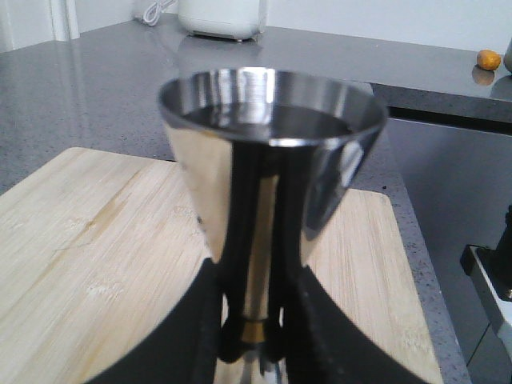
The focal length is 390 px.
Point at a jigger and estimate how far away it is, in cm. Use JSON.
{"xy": [270, 144], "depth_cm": 6.2}
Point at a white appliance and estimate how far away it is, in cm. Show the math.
Location: (228, 19)
Opposite edges: (179, 20), (266, 20)
Size in the image = 266 - 179 = 87 px
Actual size ≈ 20.8 cm
Depth = focal length × actual size / size in the image = 390 × 20.8 / 87 = 93.2 cm
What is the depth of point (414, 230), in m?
0.32
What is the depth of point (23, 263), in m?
0.22
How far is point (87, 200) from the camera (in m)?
0.28
